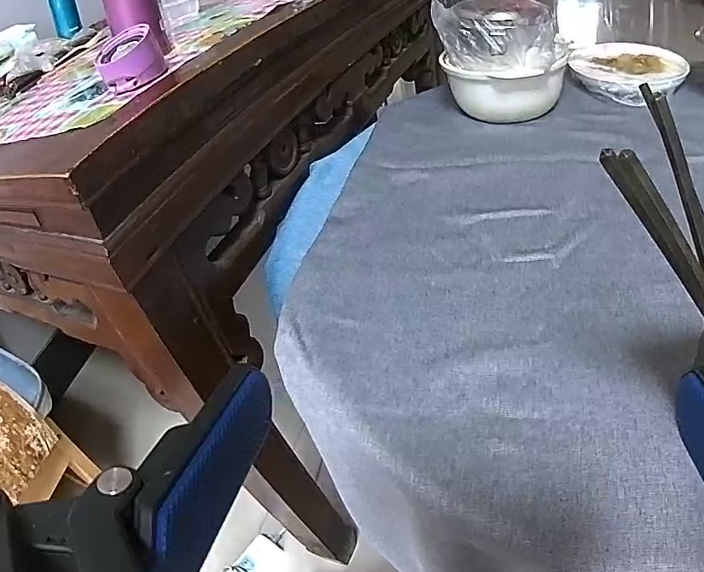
point (572, 248) depth (centimetres): 43.6
point (393, 220) observed depth (centimetres): 52.9
farther from viewpoint point (599, 432) vs point (75, 422): point (75, 422)
nearer the camera, point (692, 131) or point (141, 138): point (141, 138)
point (572, 418) z distance from camera (centimetres): 31.8
